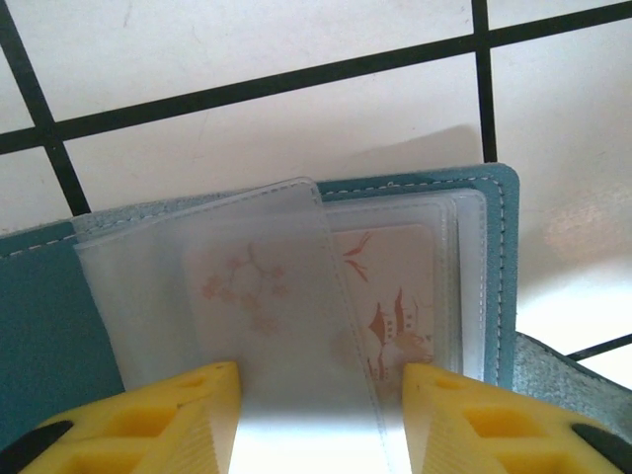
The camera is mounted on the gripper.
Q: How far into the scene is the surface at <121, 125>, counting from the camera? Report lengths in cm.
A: It's roughly 8.3 cm from the lens.
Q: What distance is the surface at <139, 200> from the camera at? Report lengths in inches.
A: Approximately 3.5 in.
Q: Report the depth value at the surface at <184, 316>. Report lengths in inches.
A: I'd estimate 3.4 in.
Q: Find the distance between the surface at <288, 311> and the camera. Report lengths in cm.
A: Depth: 8.8 cm.
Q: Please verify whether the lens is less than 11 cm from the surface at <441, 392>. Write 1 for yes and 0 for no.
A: 1
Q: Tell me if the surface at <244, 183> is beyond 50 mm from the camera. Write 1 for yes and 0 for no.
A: 1
